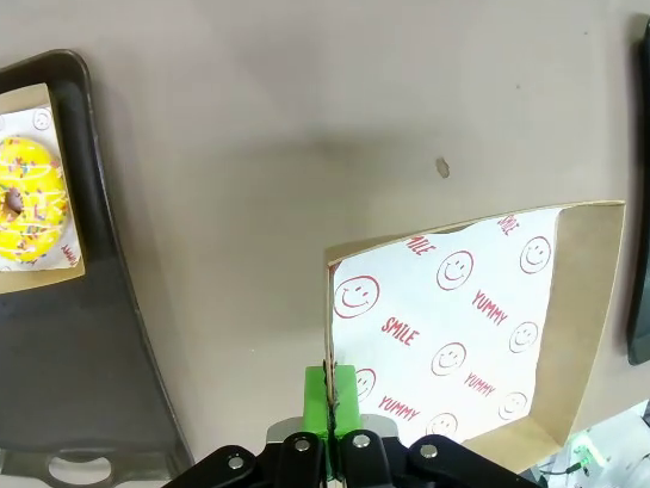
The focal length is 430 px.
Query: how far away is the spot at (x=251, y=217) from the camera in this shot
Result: About 0.33 metres
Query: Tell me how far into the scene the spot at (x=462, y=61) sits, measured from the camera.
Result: About 0.31 metres
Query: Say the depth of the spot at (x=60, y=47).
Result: About 0.27 metres
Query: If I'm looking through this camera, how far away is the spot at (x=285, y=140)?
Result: About 0.31 metres
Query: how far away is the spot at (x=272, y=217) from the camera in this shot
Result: About 0.33 metres
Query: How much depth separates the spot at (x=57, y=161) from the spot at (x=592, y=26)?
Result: About 0.05 metres
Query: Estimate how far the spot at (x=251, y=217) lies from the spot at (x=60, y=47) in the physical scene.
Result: About 0.21 metres
